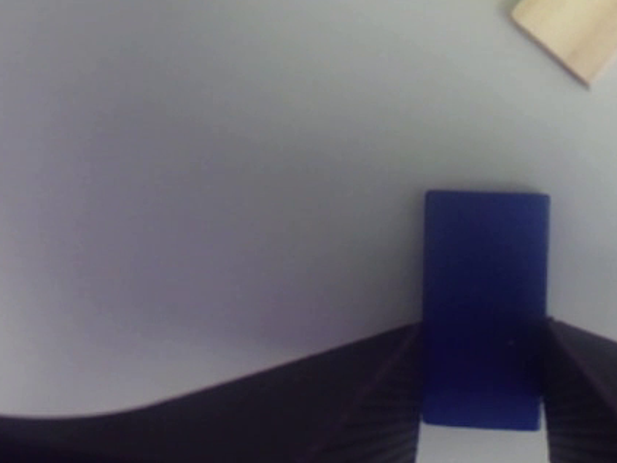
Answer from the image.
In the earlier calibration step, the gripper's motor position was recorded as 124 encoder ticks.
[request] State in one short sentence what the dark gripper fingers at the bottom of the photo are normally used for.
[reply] They are normally used for gripping and holding objects.
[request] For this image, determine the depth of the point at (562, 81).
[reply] 10.7 cm
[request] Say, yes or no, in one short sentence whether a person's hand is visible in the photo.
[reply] No, there is no person's hand visible in the photo.
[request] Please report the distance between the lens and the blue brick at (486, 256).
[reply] 12.1 cm
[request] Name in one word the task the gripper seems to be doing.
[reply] Grasping
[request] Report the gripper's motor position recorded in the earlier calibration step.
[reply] 124 encoder ticks
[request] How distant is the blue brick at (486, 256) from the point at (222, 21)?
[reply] 6.8 cm
